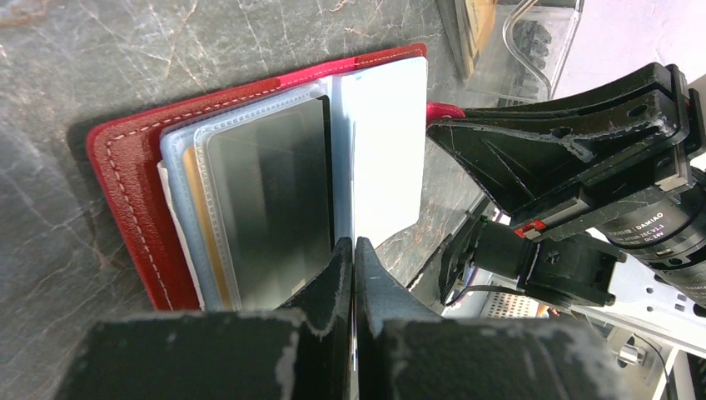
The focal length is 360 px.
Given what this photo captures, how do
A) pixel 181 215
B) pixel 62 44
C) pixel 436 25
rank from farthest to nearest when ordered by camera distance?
pixel 436 25, pixel 181 215, pixel 62 44

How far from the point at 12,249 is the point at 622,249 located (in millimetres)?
271

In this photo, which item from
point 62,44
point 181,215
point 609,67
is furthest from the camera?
point 609,67

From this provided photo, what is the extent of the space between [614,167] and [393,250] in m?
0.138

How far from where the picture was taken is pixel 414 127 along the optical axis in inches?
7.17

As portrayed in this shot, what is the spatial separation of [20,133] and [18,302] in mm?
36

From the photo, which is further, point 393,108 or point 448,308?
point 448,308

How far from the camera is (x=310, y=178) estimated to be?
136 mm

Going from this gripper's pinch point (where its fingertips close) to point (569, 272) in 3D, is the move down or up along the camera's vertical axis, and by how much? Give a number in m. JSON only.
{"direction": "down", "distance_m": 0.055}

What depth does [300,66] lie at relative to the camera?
127 mm

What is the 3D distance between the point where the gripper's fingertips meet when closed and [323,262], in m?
0.019

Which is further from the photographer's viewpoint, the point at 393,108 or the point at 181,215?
the point at 393,108

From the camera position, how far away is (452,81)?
0.858 ft

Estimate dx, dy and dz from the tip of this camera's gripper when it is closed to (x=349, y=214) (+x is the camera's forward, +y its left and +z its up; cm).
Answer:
(1.2, 0.2, 1.3)

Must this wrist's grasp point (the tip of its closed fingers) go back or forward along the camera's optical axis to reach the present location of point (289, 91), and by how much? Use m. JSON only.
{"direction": "back", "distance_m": 0.030}

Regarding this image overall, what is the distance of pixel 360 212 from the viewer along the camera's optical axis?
0.552ft

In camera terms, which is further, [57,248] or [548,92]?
[548,92]

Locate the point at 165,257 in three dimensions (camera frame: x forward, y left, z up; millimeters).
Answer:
(98, 53, -15)

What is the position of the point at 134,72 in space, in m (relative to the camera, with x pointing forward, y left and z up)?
(0.082, 0.052, 0.030)

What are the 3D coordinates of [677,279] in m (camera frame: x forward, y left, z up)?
(0.209, -0.187, -0.046)

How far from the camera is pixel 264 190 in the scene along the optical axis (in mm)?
116

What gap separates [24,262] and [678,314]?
1.591 ft

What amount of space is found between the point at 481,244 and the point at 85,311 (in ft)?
1.322

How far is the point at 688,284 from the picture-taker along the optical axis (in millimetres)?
207

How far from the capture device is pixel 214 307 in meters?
0.113

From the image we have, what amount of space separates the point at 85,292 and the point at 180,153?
0.040m

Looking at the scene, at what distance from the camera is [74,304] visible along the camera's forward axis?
3.35 inches
